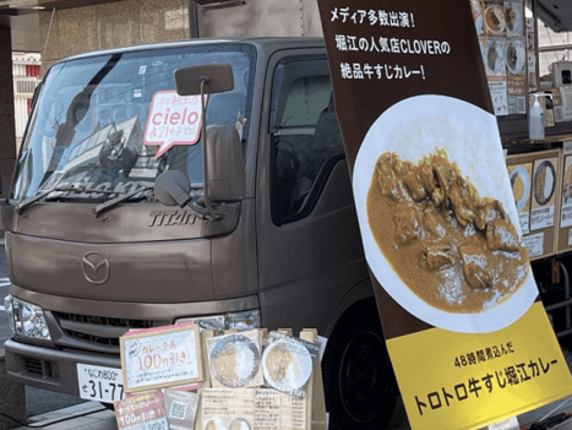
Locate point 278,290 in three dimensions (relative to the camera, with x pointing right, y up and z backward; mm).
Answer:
(-36, -373, -5655)

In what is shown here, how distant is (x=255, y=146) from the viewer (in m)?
5.64

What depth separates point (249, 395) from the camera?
198 inches

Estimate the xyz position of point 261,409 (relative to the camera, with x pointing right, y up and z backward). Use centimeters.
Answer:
(-11, -85, -501)

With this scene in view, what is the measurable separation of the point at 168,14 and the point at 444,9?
9.74 meters

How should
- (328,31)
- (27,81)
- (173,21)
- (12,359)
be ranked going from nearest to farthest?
(328,31)
(12,359)
(173,21)
(27,81)

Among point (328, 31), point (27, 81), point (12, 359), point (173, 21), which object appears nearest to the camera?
point (328, 31)

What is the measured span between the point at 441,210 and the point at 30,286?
229cm

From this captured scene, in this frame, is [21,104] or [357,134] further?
[21,104]

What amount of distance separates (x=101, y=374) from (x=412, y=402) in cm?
159

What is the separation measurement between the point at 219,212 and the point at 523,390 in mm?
1771

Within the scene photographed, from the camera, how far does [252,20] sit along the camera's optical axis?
686 centimetres

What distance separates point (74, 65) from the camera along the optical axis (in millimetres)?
6435

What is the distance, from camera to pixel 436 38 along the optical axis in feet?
18.6

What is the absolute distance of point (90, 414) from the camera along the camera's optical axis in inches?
287

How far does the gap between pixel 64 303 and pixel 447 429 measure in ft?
6.80

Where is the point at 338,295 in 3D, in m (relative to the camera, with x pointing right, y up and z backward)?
(0.27, -0.41, -5.90)

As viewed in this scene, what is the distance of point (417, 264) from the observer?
534 cm

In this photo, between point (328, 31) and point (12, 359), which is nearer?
point (328, 31)

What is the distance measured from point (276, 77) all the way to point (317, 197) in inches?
25.5

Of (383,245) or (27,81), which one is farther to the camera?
(27,81)

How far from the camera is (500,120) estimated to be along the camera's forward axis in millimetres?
6821

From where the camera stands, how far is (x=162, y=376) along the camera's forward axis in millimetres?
5160
